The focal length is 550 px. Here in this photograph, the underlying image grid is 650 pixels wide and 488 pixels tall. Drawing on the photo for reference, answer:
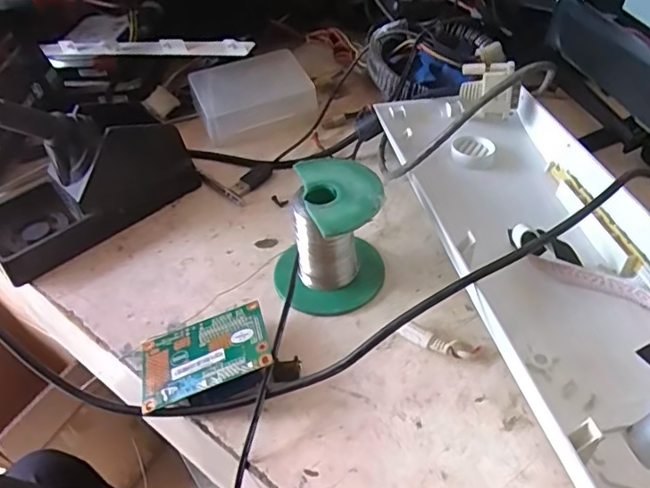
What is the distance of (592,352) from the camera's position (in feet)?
0.894

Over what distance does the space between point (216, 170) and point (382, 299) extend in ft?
0.607

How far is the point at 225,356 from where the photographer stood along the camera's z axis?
29.8 centimetres

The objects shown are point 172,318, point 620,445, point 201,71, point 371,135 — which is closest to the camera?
point 620,445

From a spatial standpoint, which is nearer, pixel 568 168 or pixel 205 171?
pixel 568 168

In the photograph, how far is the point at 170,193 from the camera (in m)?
0.406

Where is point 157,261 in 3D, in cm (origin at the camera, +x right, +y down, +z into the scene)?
(-11.3, 1.2, 37.3)

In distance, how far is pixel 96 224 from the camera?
383mm

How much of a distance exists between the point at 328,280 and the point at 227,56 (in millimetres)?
234

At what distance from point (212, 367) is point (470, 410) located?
135mm

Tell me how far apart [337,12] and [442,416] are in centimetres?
46.8

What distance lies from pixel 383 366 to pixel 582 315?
107 millimetres

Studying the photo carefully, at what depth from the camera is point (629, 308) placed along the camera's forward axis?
0.293 m

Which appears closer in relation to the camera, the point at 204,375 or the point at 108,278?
the point at 204,375

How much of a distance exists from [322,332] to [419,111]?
7.00 inches

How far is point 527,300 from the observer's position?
0.948ft

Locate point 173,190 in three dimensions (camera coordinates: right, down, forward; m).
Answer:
(-0.111, -0.039, 0.406)

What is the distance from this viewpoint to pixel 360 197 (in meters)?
0.306

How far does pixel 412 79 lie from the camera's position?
413mm

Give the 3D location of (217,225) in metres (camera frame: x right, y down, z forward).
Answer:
(-0.077, -0.013, 0.398)

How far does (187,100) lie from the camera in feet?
1.631

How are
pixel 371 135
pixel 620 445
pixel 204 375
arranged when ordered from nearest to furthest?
pixel 620 445 → pixel 204 375 → pixel 371 135

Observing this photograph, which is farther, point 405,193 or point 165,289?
point 405,193
